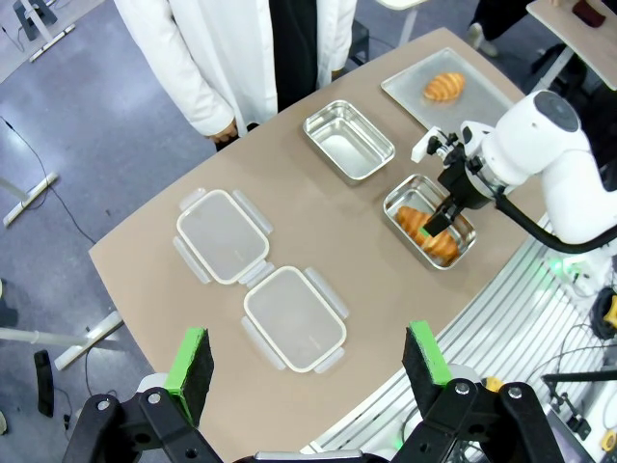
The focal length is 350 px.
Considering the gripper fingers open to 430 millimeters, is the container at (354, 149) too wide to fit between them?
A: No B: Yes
A

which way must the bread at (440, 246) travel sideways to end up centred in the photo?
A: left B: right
A

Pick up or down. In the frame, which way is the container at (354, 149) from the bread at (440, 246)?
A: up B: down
A

